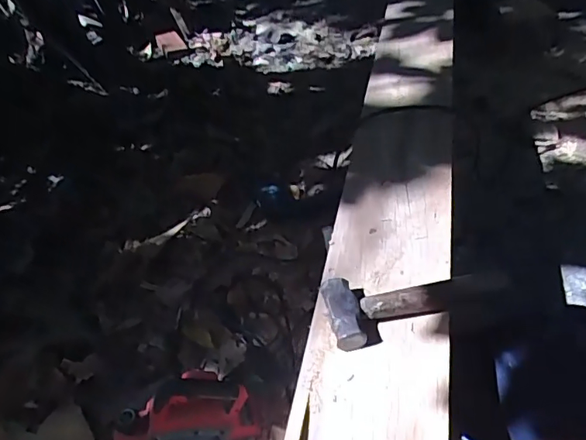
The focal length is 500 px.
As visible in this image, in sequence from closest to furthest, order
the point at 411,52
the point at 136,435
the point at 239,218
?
the point at 136,435 → the point at 411,52 → the point at 239,218

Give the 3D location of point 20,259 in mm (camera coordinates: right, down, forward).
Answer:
(-669, 96, 1241)

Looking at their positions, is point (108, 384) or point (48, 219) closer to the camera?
point (108, 384)

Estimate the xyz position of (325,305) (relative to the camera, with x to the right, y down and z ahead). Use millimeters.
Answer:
(42, 112, 659)

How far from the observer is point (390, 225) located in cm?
75.5

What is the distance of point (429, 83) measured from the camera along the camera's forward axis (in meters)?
1.030

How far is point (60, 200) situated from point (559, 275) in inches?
51.57

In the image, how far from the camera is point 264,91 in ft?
6.089

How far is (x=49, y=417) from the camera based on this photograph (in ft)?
3.277

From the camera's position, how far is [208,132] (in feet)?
5.438

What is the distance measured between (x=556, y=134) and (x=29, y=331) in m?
1.434

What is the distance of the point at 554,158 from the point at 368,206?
2.798 feet

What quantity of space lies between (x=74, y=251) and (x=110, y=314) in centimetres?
25.8

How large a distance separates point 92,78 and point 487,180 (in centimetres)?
142.3

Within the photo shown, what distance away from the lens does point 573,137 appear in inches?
55.57

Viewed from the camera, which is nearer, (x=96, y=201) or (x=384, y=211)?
(x=384, y=211)

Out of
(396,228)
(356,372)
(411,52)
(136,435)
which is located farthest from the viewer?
(411,52)

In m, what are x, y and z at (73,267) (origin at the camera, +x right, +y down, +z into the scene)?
(-0.549, 0.119, 1.261)

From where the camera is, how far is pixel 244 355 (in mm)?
1061

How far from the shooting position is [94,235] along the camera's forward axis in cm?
135.6

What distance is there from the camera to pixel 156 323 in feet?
3.738

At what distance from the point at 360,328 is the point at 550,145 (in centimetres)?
106.9

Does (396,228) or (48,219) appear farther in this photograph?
(48,219)
